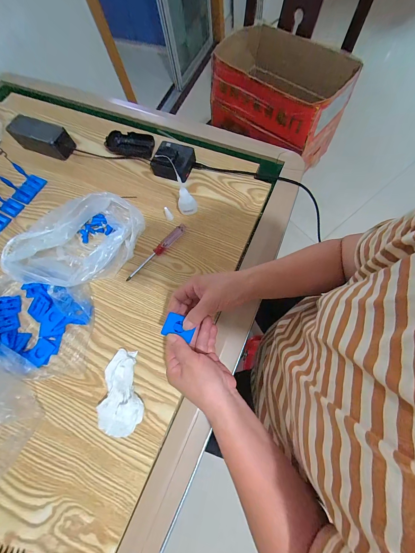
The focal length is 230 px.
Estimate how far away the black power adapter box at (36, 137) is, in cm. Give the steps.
Edge pixels: (6, 126), (76, 147)
Physical span across the view ≈ 16.6 cm
Span in the image = sqrt((76 - 6)^2 + (147 - 126)^2) = 73 px
Distance = focal length * physical span / span in the image = 230 * 16.6 / 73 = 52.3 cm
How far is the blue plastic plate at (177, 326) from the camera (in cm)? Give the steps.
Edge pixels: (164, 322), (194, 332)
Physical span across the view ≈ 4.6 cm
Span in the image = sqrt((194 - 164)^2 + (332 - 322)^2) = 32 px
Distance = focal length * physical span / span in the image = 230 * 4.6 / 32 = 33.1 cm
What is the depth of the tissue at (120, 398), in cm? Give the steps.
Edge pixels: (121, 348), (121, 438)
Physical span across the view ≈ 14.1 cm
Span in the image = 438 - 348 = 90 px
Distance = focal length * physical span / span in the image = 230 * 14.1 / 90 = 36.0 cm
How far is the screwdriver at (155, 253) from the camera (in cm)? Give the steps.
Edge pixels: (128, 281), (184, 225)
Physical span across the view ≈ 15.2 cm
Span in the image = sqrt((184 - 128)^2 + (281 - 225)^2) = 79 px
Distance = focal length * physical span / span in the image = 230 * 15.2 / 79 = 44.3 cm
